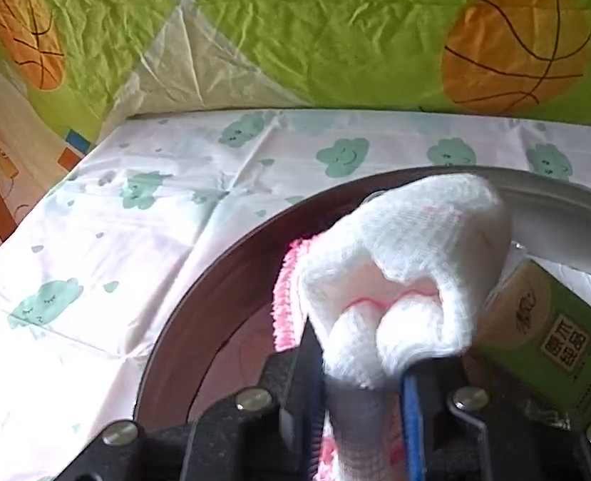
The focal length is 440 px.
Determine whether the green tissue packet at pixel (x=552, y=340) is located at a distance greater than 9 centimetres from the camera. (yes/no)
yes
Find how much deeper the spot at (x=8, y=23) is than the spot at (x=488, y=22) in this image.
9.6 centimetres
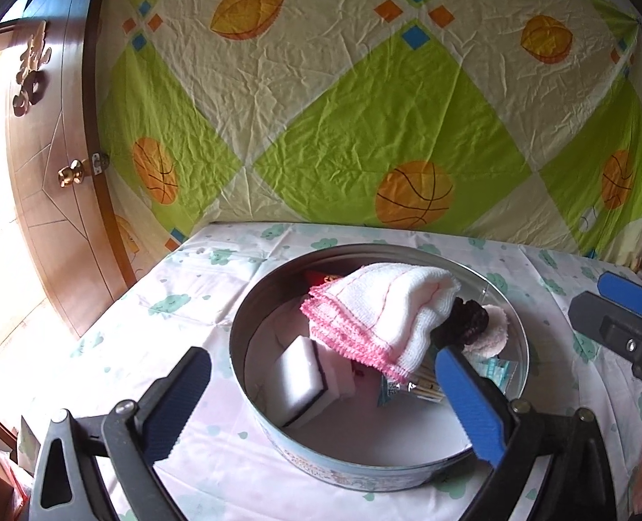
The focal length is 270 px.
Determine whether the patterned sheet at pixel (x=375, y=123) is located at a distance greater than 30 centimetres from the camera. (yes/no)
yes
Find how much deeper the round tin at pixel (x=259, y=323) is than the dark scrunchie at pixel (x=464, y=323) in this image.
8.3 centimetres
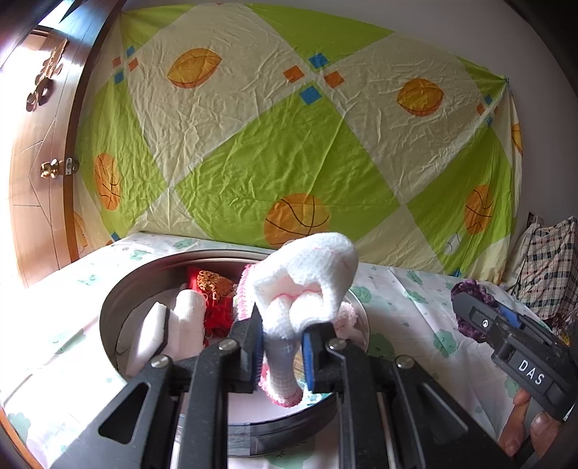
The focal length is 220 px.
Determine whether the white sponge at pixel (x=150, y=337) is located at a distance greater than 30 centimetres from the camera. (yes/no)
no
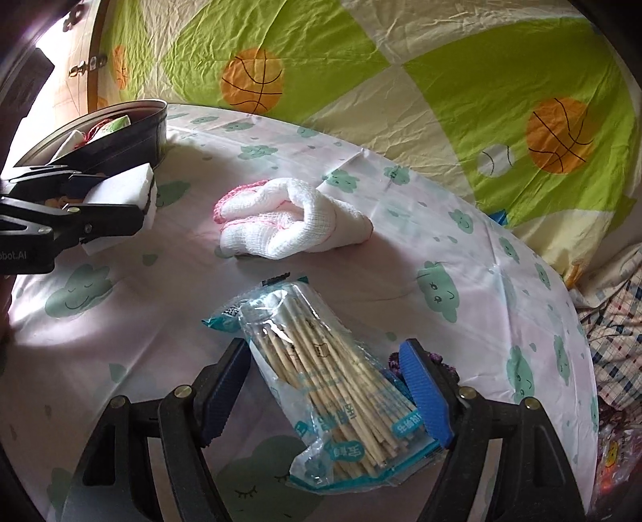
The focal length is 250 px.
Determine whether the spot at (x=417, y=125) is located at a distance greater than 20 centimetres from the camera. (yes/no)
yes
